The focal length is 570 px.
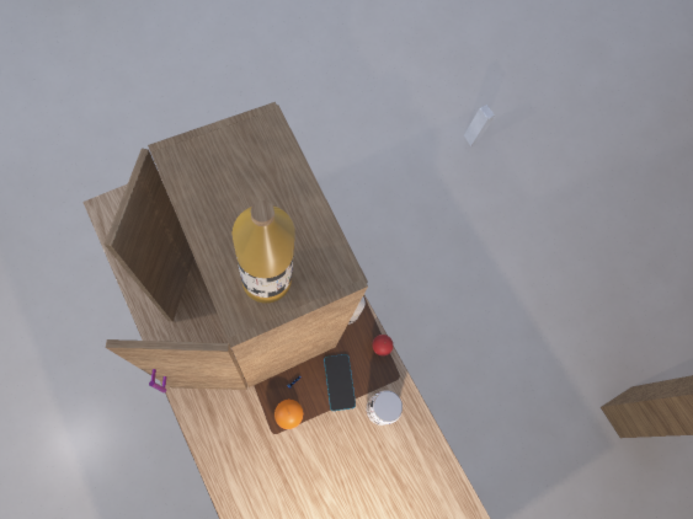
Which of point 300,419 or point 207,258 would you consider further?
point 300,419

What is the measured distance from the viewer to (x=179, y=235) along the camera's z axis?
1.458 metres

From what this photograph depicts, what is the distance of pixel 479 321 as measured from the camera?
104.70 inches

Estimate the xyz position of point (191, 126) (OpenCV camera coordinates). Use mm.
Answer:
(-770, -661, 2810)

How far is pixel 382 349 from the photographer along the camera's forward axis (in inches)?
63.55

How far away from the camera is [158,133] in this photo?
2.777 m

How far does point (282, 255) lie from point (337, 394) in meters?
0.892

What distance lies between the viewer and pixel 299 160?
3.639ft

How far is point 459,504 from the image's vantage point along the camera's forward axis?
1561mm

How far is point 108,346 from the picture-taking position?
962 millimetres

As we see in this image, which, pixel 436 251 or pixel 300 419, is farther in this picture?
pixel 436 251

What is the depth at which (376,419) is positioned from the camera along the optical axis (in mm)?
1527

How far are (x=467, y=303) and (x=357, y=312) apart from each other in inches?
48.75

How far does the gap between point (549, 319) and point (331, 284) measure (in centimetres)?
194.1

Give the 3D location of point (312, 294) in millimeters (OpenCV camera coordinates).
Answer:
(-62, 62, 1028)

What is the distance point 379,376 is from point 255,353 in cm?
58.4

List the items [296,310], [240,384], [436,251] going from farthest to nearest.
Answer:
[436,251] → [240,384] → [296,310]

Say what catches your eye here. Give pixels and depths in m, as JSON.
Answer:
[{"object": "jar", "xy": [384, 407], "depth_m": 1.505}, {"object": "bottle", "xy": [265, 251], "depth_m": 0.781}, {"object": "phone", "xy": [340, 383], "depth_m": 1.615}]
